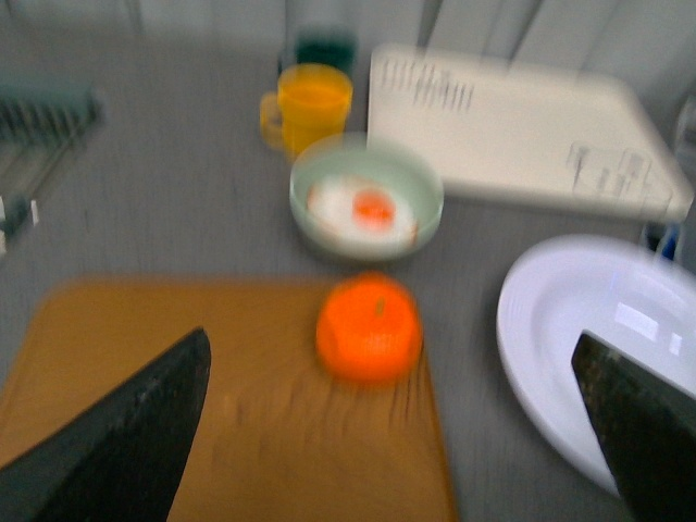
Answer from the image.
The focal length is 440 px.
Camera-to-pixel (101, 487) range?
Roughly 64mm.
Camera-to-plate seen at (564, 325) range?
Roughly 378mm.
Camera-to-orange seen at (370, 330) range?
Roughly 285mm.
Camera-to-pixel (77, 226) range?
Roughly 392mm.
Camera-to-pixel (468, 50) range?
Roughly 622mm.
